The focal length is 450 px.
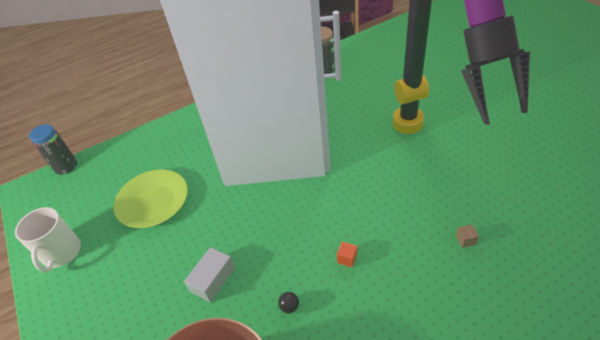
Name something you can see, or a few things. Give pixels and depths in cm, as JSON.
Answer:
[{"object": "cube", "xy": [347, 254], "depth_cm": 87.6}, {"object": "plate", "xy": [150, 198], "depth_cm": 106.1}, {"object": "jar", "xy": [53, 149], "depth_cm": 108.5}]

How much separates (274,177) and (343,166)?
0.548 feet

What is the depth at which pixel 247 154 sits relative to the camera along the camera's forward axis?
3.267 feet

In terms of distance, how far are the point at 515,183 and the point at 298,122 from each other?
1.651ft

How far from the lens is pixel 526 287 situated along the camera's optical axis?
0.829 metres

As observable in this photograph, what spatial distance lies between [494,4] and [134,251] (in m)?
0.832

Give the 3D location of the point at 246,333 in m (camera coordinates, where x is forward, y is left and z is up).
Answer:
(0.730, 0.087, -0.267)

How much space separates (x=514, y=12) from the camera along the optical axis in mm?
1453

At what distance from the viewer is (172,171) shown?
1087mm

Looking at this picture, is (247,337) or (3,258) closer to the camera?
(247,337)

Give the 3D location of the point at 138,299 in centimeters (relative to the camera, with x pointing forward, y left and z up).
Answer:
(89.0, 32.2, -25.9)

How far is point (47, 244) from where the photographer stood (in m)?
0.905

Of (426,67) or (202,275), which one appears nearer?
(202,275)

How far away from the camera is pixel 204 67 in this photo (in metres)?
0.822

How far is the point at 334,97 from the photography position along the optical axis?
1.253m

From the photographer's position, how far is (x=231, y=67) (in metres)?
0.825

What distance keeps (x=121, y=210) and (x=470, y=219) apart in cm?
77.7

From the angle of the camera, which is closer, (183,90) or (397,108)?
(397,108)
